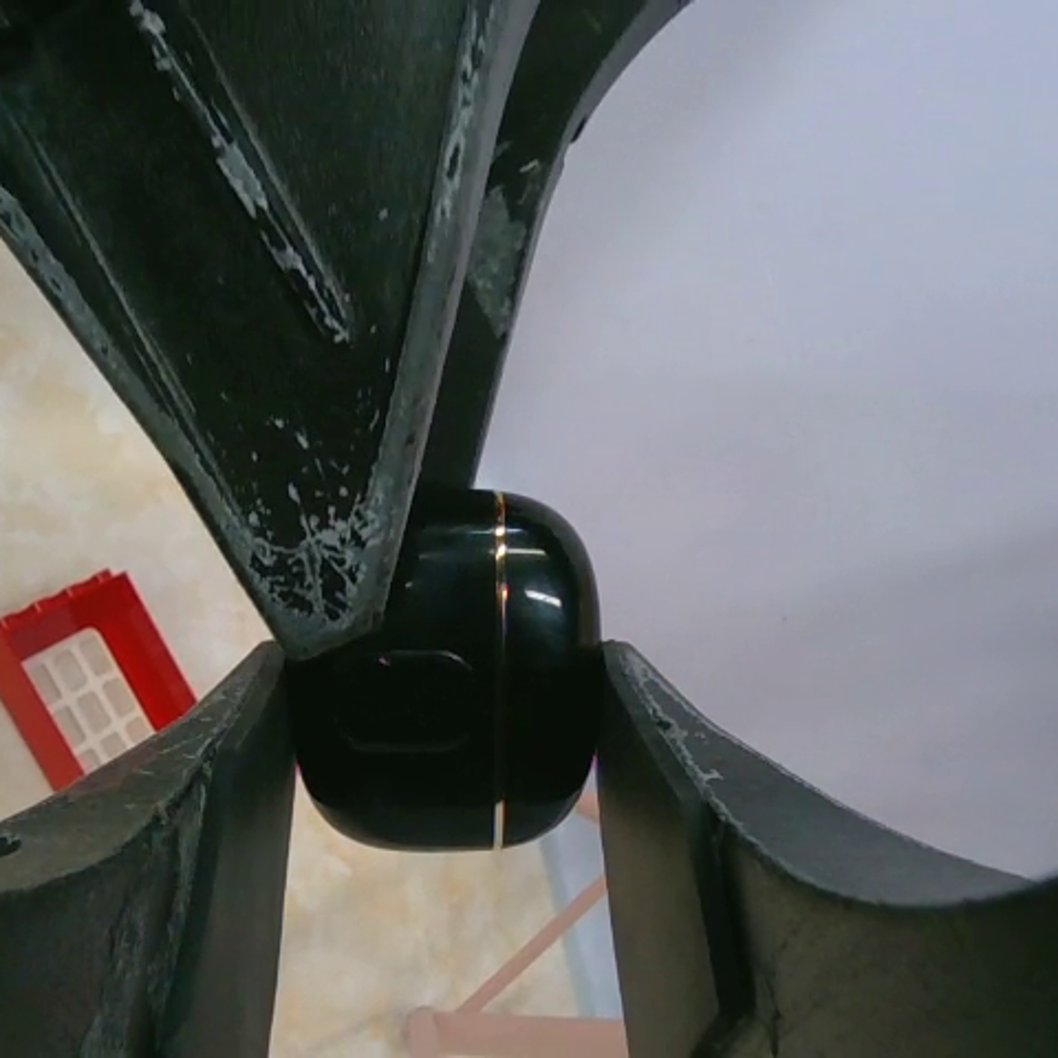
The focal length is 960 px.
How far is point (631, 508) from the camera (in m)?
0.624
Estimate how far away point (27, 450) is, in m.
0.450
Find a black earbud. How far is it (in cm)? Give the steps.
Pixel: (448, 710)
Opposite edges: (445, 494), (445, 849)
Size in pixels = 849 - 494 = 355 px
Actual size: about 5.0 cm
Distance from the camera = focal length * actual size / size in pixels = 960 * 5.0 / 355 = 13.5 cm
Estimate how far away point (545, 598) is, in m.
0.131
